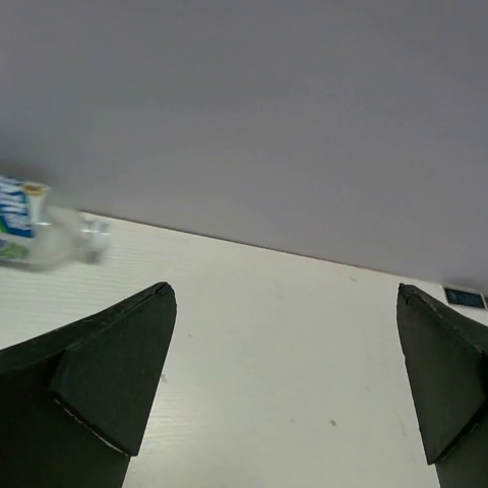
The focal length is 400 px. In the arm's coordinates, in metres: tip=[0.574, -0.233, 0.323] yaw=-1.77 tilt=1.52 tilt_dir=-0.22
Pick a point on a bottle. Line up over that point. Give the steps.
Bottle: pixel (28, 228)
Spot straight below the gripper: (121, 431)
Error right in the picture ≈ -0.124 m
Error up in the picture ≈ 0.132 m
Picture right, in the arm's axes = (cos(yaw), sin(yaw)) = (cos(-1.77), sin(-1.77)) = (-0.198, -0.980)
Picture up, in the arm's axes = (-sin(yaw), cos(yaw)) = (0.980, -0.198)
Move = error right · picture right + error up · picture up = -0.124 · (-0.198, -0.980) + 0.132 · (0.980, -0.198) = (0.154, 0.095) m
Goal = tip + move = (0.574, -0.233) + (0.154, 0.095) = (0.728, -0.138) m
Length of the move = √(0.154² + 0.095²) = 0.181 m
Already lined up (within 0.02 m)? 0.181 ≥ 0.02, so no
